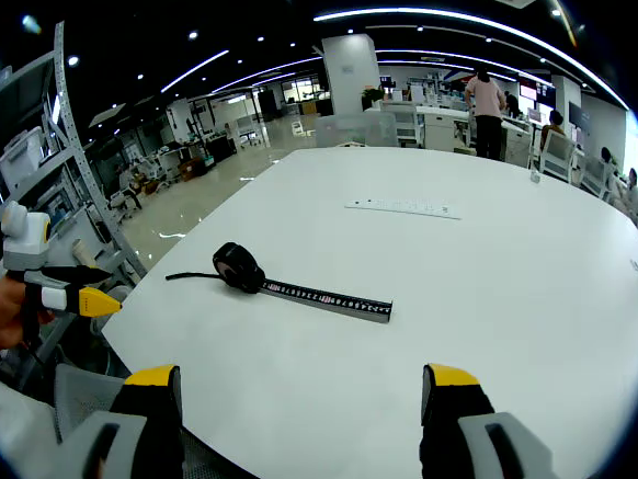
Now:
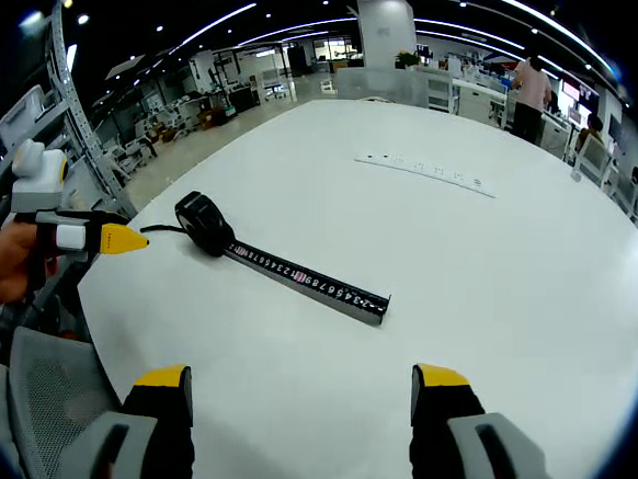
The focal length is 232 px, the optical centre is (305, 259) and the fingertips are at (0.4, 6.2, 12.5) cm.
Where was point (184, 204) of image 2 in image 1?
[224, 253]
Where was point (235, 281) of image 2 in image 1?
[267, 310]
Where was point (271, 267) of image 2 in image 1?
[301, 296]
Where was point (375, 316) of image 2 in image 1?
[384, 316]
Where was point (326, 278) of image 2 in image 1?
[345, 297]
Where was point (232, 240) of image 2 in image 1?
[264, 280]
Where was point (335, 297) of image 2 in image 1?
[354, 308]
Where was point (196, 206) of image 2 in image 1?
[235, 254]
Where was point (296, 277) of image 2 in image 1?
[323, 300]
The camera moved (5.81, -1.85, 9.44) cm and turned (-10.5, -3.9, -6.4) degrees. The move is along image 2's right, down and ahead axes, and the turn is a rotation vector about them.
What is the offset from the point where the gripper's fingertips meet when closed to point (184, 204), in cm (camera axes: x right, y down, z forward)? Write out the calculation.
In image 1: (224, 253)
Lens distortion: too large to triangulate
Depth by eye ~ 27.8 cm
Right of the camera ~ -16.3 cm
Down from the camera ~ -7.4 cm
Offset = (right, down, depth) - fingertips = (-16.3, -7.4, 27.8) - (0.4, 6.2, 12.5) = (-16.7, -13.6, 15.3) cm
Is that point where the fingertips would close? no
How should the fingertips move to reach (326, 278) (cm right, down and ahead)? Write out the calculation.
In image 1: (345, 297)
Lens distortion: small
Without the rotation = (345, 297) rotated by (10.5, 3.9, 6.4) degrees = (359, 260)
Shift in x = 359 - 326 = 33 px
Pixels from centre = 359 - 305 = 54 px
Depth = (focal length * move right - pixels from centre * move ahead) / shift = (232 * 5.81 - 54 * 9.44) / 33 = (1347.92 - 509.76) / 33 = 838.16 / 33 = 25.4 cm
Right of the camera = (x - centre x) * depth / focal length = (326 - 305) * 25.4 / 232 = 2.3 cm
Down from the camera = (y - centre y) * depth / focal length = (278 - 259) * 25.4 / 232 = 2.1 cm
Offset = (right, down, depth) - fingertips = (2.3, 2.1, 25.4) - (0.4, 6.2, 12.5) = (1.9, -4.1, 12.9) cm
Is that point where the fingertips would close? no
